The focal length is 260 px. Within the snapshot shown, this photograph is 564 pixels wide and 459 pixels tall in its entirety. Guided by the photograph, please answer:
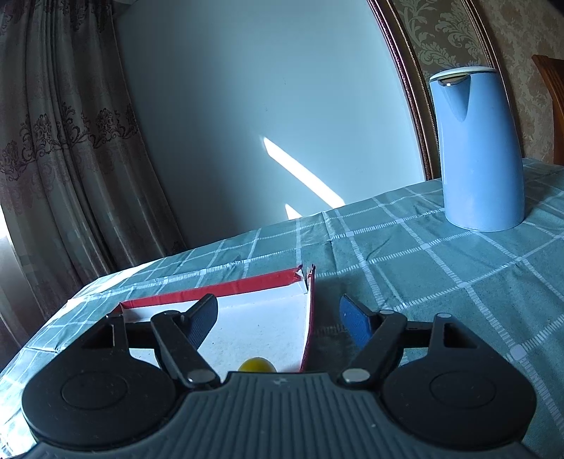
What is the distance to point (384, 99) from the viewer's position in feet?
2.678

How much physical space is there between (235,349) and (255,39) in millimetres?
1113

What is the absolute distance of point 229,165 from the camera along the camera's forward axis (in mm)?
1141

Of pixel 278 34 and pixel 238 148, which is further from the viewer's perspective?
pixel 238 148

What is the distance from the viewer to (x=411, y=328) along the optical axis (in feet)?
0.283

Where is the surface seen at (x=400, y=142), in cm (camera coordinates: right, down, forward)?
(45.1, -34.3, 86.2)

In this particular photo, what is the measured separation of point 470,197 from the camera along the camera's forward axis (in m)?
0.297

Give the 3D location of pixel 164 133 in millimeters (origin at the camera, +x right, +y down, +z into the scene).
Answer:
(-578, -514, 1169)

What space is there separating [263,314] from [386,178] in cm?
83.3

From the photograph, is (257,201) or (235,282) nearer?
(235,282)

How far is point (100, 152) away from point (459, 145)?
1359mm

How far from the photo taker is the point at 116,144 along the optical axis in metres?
1.050

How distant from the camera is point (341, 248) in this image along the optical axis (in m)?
0.397

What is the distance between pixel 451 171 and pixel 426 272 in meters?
0.169

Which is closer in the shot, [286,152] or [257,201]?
[286,152]

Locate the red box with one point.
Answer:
(226, 288)

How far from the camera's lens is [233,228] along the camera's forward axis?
1.274 meters

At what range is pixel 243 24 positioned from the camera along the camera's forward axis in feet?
2.789
